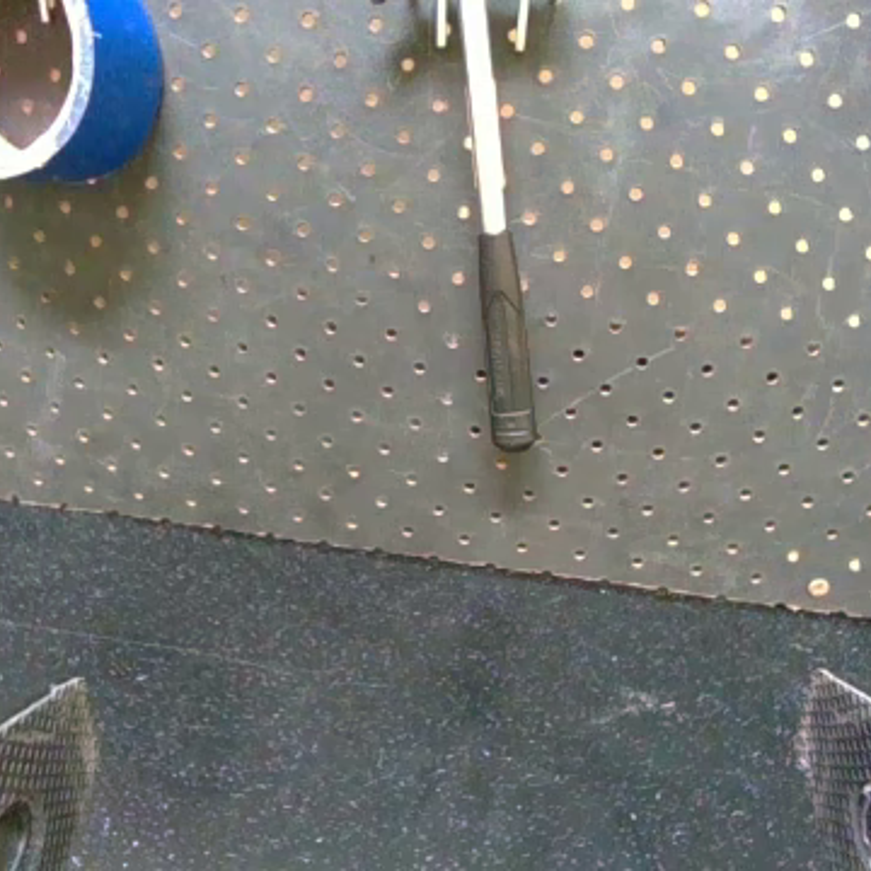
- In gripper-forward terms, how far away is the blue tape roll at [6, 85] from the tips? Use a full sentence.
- The forward distance from the fingertips along the gripper's axis to the blue tape roll at [6, 85] is 10.7 in.
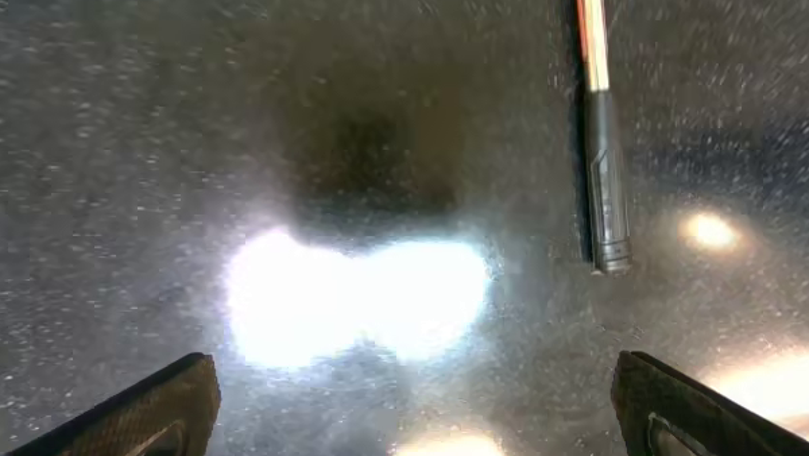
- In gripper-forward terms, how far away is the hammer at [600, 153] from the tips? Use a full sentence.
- The forward distance from the fingertips along the gripper's axis to the hammer at [600, 153] is 4.6 in.
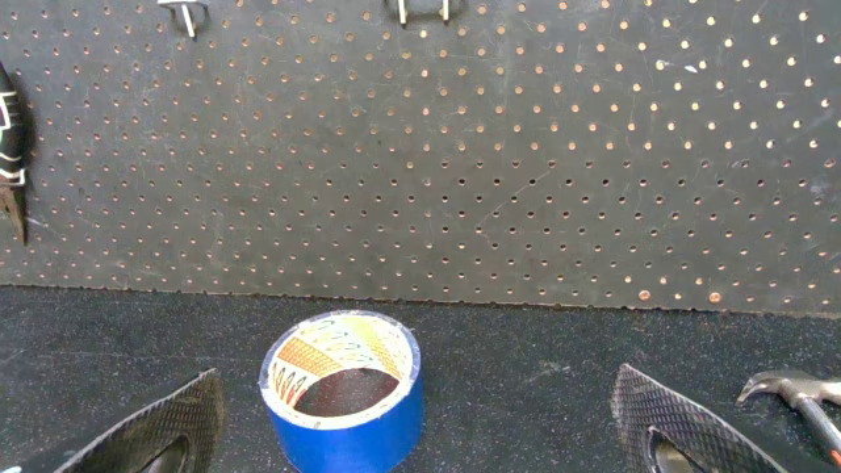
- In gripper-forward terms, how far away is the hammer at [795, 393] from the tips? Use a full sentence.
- The forward distance from the fingertips along the gripper's axis to the hammer at [795, 393] is 4.4 in.
